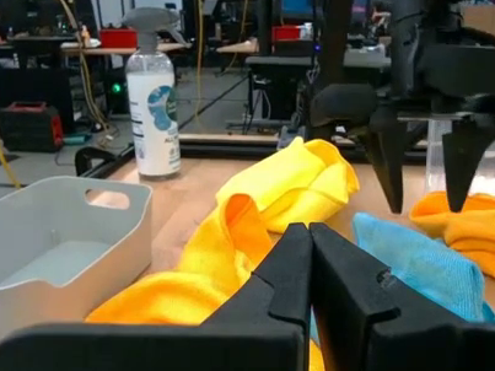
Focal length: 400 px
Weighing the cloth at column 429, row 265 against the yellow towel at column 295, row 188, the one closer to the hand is the cloth.
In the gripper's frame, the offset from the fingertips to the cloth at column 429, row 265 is 11.2 cm right, 11.4 cm down and 17.3 cm forward.
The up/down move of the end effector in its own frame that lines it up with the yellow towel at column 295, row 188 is 13.0 cm down.
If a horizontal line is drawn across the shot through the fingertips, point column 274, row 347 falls below it.
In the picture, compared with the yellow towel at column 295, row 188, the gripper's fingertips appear lower.
